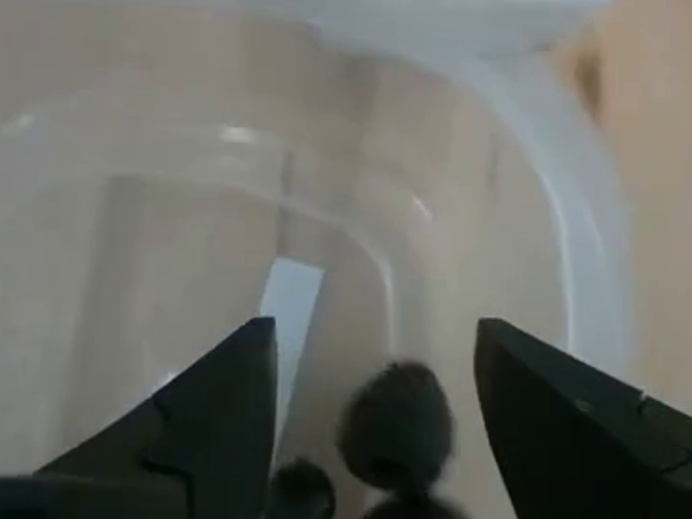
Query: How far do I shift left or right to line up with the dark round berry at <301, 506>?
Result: 1.7 cm to the left
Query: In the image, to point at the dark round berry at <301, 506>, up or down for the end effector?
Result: down
